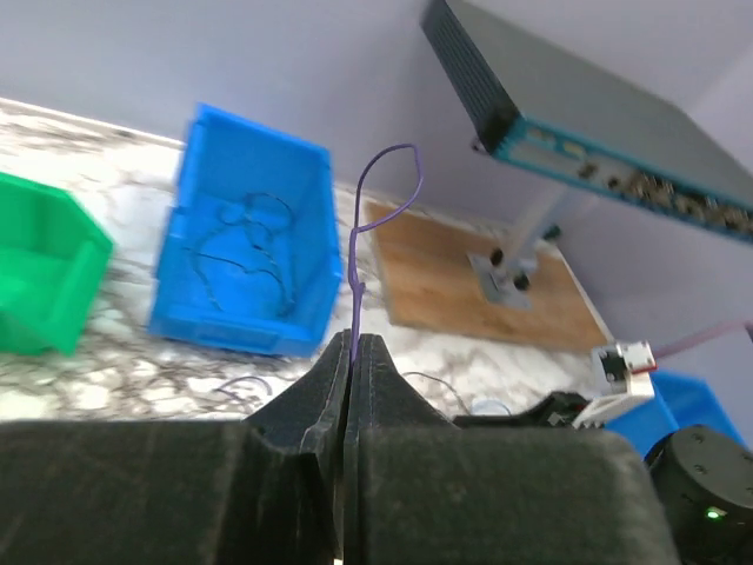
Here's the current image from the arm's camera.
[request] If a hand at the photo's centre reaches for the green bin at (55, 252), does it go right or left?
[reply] Left
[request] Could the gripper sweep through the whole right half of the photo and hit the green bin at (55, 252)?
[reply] No
